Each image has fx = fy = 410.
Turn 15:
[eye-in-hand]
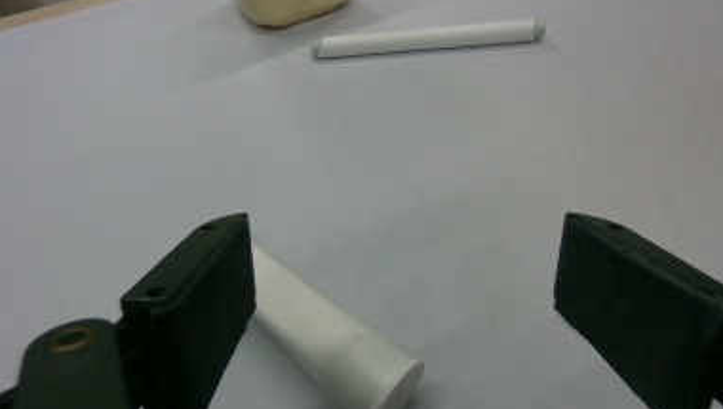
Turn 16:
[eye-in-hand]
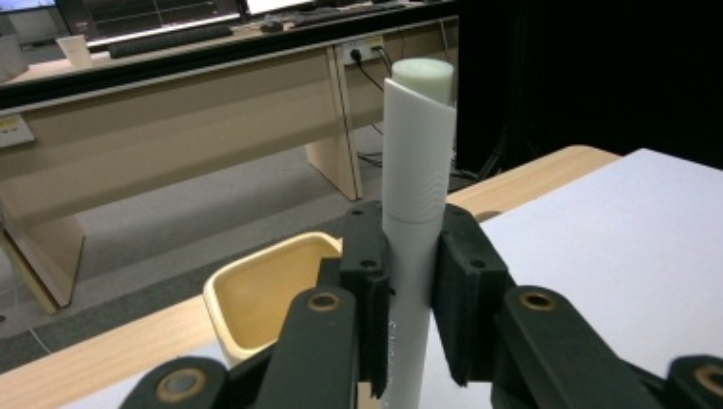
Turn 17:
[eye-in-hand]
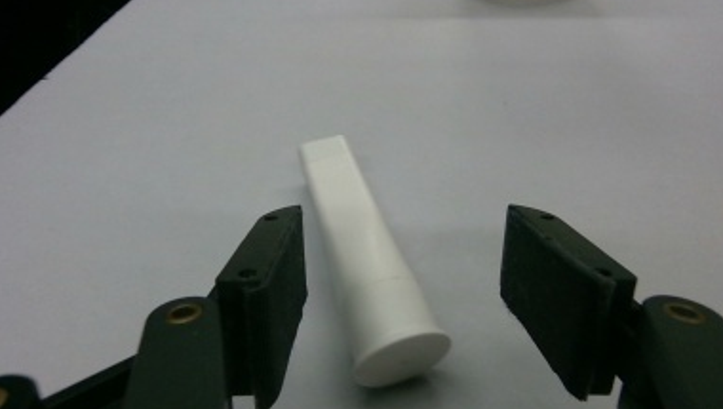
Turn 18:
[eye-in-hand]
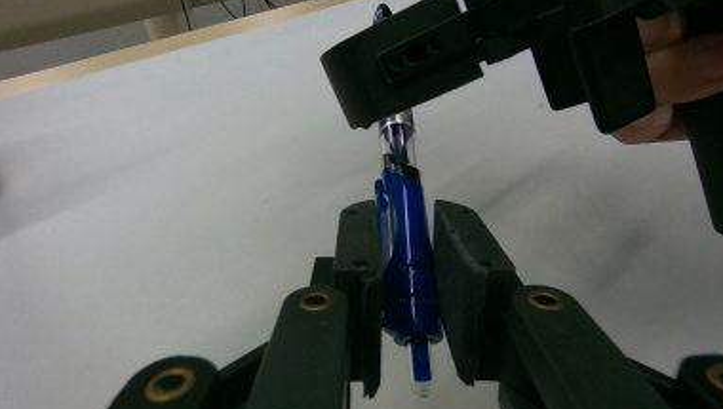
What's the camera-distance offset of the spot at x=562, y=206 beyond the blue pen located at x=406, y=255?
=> 12.8 cm
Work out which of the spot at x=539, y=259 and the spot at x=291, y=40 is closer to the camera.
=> the spot at x=539, y=259
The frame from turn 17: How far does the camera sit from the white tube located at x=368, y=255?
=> 12.1 cm
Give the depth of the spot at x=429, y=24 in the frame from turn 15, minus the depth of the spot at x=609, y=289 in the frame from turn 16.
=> -5.3 cm
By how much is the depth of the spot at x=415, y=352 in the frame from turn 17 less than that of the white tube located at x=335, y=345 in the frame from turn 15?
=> 2.2 cm
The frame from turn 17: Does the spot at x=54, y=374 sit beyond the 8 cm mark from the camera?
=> yes
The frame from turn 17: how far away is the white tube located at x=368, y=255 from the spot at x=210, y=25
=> 23.3 cm
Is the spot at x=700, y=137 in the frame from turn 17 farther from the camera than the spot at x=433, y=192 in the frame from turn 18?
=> no
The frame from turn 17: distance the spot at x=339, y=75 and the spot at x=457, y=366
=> 16.6 cm
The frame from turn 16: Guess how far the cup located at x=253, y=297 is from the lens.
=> 26.7 cm
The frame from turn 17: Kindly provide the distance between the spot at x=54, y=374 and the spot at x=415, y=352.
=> 10.9 cm
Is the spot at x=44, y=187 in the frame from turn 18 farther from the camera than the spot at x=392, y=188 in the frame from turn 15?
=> yes
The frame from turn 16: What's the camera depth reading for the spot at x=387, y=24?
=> 118.4 cm
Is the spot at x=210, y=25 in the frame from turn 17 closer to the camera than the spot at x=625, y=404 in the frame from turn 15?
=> no
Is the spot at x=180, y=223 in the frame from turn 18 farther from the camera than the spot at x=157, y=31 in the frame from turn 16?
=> no
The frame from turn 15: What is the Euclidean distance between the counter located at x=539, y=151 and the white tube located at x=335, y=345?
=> 13.9 cm
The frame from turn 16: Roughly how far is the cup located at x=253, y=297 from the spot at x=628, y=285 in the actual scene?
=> 30.5 cm
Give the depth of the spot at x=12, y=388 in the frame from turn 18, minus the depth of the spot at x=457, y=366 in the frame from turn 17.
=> 3.8 cm
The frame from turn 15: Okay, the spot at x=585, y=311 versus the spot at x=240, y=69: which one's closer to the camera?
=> the spot at x=585, y=311
